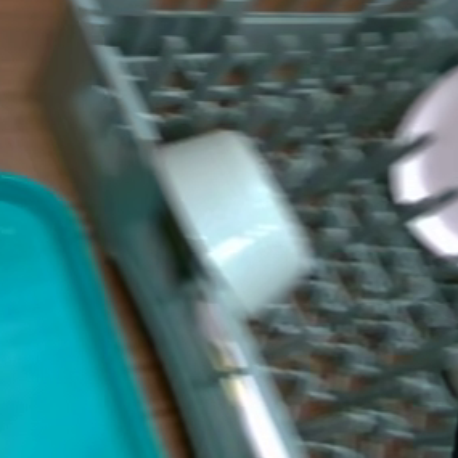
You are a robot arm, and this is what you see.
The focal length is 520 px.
| the small white cup seen at (x=227, y=200) width across | 2 inches. |
| length of the small white cup seen at (x=227, y=200) | 4 inches. |
